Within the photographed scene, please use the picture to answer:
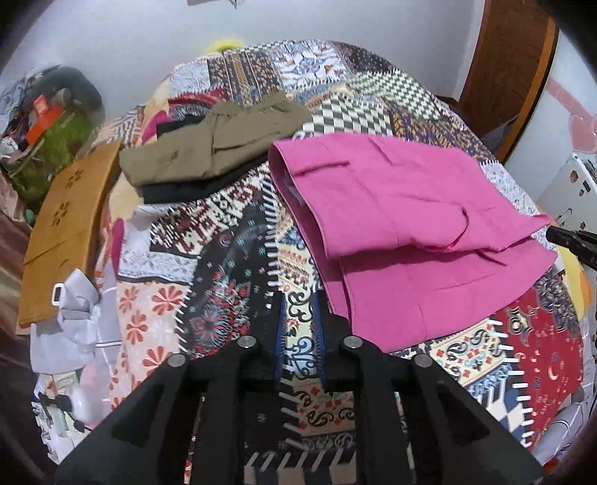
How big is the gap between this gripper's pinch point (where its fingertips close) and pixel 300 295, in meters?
0.022

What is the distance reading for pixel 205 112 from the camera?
46.7 centimetres

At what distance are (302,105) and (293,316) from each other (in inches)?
15.39

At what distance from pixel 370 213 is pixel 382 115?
0.295m

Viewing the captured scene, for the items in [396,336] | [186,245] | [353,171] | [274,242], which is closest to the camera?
[396,336]

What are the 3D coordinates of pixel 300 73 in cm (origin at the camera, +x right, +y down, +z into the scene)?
(0.4, -47.4, 52.6)

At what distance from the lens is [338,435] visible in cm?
8.6

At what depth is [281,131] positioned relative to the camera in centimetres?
34.4

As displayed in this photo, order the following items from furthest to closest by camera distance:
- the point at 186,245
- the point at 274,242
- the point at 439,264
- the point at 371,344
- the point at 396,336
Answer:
the point at 186,245 > the point at 274,242 > the point at 439,264 > the point at 396,336 > the point at 371,344

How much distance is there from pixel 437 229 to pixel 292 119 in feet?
1.067

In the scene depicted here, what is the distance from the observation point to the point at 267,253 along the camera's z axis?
191mm

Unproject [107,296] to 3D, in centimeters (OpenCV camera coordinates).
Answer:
(-27.4, 7.9, 23.6)

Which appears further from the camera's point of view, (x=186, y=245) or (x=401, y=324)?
(x=186, y=245)

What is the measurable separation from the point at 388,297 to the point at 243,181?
26.2cm

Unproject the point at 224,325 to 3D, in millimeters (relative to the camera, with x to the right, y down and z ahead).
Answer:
(-64, 72, 179)

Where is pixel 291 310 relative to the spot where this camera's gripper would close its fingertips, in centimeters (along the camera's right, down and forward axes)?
(-0.5, 1.1, 1.7)

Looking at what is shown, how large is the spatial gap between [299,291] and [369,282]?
49mm

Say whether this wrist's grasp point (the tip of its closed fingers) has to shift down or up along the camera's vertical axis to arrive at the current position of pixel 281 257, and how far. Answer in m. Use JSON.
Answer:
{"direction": "up", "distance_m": 0.022}

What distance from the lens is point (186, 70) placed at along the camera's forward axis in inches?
18.69

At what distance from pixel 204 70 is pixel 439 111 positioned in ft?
2.098

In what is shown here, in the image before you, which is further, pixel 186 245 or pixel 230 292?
pixel 186 245

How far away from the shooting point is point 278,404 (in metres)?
0.108

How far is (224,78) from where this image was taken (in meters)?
0.488

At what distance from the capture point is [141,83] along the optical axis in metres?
0.893

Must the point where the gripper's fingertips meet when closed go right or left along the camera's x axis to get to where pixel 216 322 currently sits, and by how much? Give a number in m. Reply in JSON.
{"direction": "left", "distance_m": 0.072}

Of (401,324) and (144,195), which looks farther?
(144,195)

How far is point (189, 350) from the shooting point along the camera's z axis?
0.182 meters
